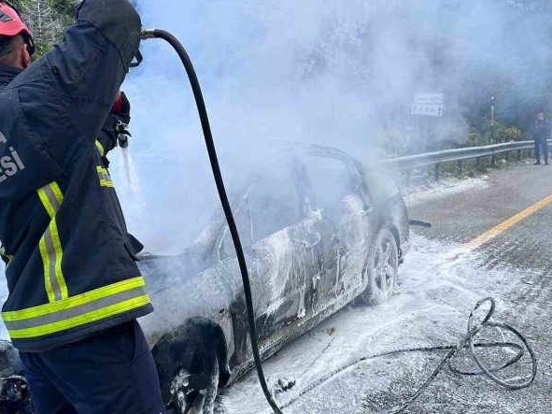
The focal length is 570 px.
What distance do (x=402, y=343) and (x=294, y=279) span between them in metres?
1.12

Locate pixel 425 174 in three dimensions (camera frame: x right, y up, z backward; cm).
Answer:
(346, 74, -1366)

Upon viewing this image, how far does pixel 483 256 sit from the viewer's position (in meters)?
6.91

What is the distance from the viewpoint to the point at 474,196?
39.1 feet

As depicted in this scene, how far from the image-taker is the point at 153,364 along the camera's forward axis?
1811 millimetres

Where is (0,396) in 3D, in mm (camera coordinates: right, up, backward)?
(-1183, -813, -2300)

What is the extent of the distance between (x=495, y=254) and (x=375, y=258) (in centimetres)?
265

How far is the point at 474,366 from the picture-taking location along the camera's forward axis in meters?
4.01

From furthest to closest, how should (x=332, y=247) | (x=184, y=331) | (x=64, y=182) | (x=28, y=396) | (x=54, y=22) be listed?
(x=54, y=22) > (x=332, y=247) > (x=184, y=331) > (x=28, y=396) > (x=64, y=182)

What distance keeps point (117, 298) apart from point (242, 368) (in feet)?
6.36

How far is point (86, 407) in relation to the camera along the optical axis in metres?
1.65

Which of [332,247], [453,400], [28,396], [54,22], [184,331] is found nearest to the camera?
[28,396]

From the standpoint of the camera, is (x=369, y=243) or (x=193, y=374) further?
(x=369, y=243)

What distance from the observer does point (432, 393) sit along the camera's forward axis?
361cm

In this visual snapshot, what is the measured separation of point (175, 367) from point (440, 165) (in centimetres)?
1331

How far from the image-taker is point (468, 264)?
6.52 metres

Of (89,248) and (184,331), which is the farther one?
(184,331)

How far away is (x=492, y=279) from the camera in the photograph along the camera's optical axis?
600 cm

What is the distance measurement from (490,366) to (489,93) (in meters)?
18.6

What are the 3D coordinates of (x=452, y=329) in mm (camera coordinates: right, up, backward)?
(1421, -996, -4659)

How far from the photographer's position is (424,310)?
5072mm

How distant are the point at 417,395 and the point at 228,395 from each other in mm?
1175

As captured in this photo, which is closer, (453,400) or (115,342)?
(115,342)
